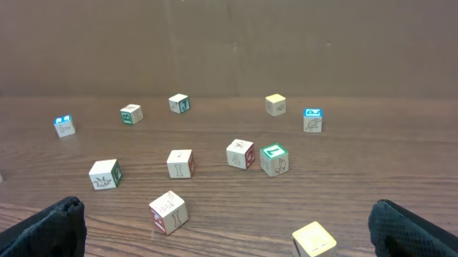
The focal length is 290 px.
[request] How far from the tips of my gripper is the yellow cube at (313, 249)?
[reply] approximately 0.192 m
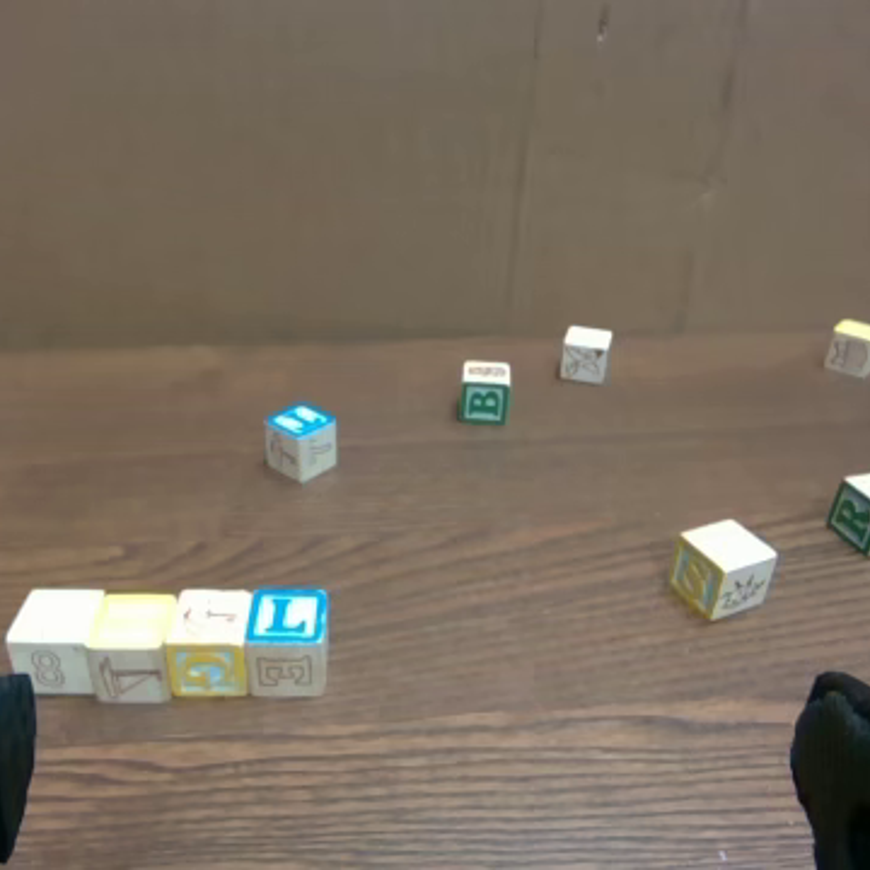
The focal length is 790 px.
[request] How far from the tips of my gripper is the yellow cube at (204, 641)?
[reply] approximately 0.214 m
